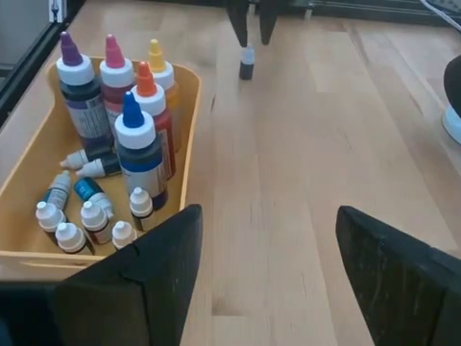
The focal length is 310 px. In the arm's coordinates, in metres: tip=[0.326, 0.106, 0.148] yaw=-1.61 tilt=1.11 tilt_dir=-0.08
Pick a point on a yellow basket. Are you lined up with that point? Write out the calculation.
Yellow basket: at (1, 234)
Spot straight below the gripper: (239, 344)
Gap right in the image ≈ -0.173 m
Gap up in the image ≈ 0.056 m
Image right, in the arm's axes = (cos(yaw), sin(yaw)) = (cos(-1.61), sin(-1.61)) = (-0.039, -0.999)
Image up, in the arm's axes = (-sin(yaw), cos(yaw)) = (0.999, -0.039)
Move = gap right × image right + gap up × image up = -0.173 × (-0.039, -0.999) + 0.056 × (0.999, -0.039) = (0.063, 0.171) m
Goal = tip + move = (0.326, 0.106) + (0.063, 0.171) = (0.389, 0.277) m
Length of the move = √(0.063² + 0.171²) = 0.182 m
Lined up (within 0.02 m)? 0.182 ≥ 0.02, so no
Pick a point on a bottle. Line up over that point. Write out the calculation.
Bottle: at (80, 86)
Spot straight below the gripper: (239, 344)
Gap right in the image ≈ -0.142 m
Gap up in the image ≈ 0.170 m
Image right, in the arm's axes = (cos(yaw), sin(yaw)) = (cos(-1.61), sin(-1.61)) = (-0.039, -0.999)
Image up, in the arm's axes = (-sin(yaw), cos(yaw)) = (0.999, -0.039)
Move = gap right × image right + gap up × image up = -0.142 × (-0.039, -0.999) + 0.170 × (0.999, -0.039) = (0.175, 0.135) m
Goal = tip + move = (0.326, 0.106) + (0.175, 0.135) = (0.501, 0.241) m
Length of the move = √(0.175² + 0.135²) = 0.221 m
Lined up to begin with (within 0.02 m)? 0.221 ≥ 0.02, so no
